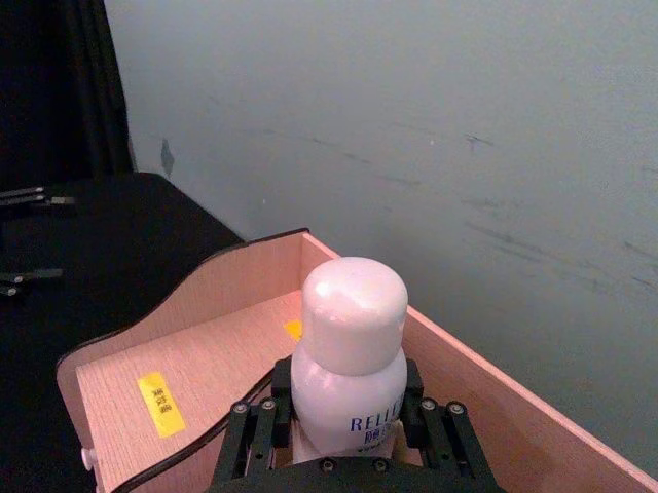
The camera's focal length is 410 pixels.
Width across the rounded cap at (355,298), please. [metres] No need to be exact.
0.03 m.
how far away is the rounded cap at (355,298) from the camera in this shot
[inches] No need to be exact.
5 in.
